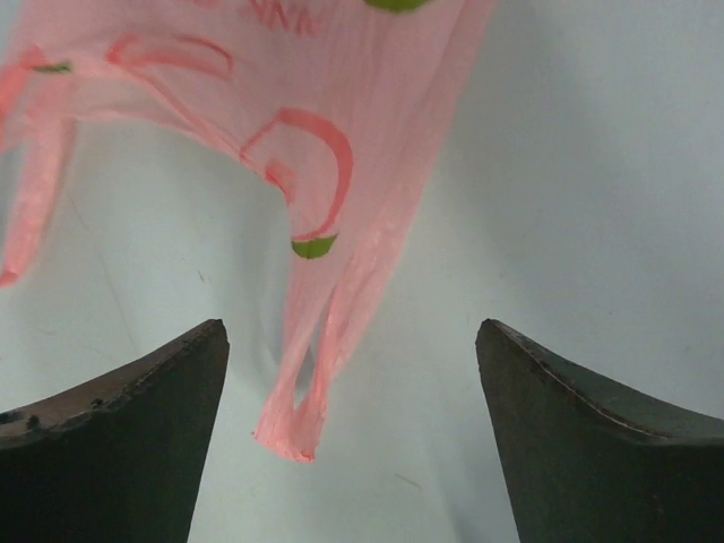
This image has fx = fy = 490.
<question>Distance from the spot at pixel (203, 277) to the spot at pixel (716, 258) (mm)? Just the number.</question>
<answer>273</answer>
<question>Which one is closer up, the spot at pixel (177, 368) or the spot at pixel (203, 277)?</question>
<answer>spot at pixel (177, 368)</answer>
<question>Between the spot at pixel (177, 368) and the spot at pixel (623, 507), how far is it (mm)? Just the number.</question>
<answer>86</answer>
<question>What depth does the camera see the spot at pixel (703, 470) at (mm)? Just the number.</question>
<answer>54</answer>
